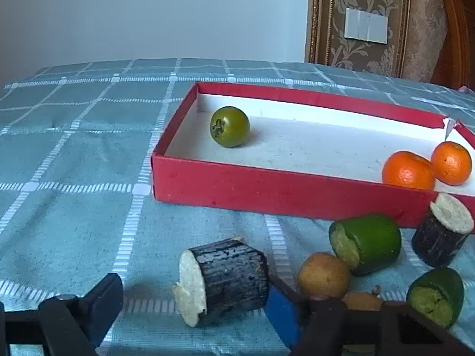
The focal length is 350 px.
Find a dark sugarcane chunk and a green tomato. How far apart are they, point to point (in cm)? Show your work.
Dark sugarcane chunk: at (223, 275), depth ≈ 13.7 cm
Green tomato: at (228, 125), depth ≈ 28.0 cm
Difference across the image ≈ 9.3 cm
Depth difference = 28.0 − 13.7 = 14.3 cm
Straight-line distance = √(difference across the image² + depth difference²) = √(9.3² + 14.3²) = 17.1 cm
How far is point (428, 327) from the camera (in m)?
0.072
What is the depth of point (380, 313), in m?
0.084
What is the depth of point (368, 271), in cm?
16.8
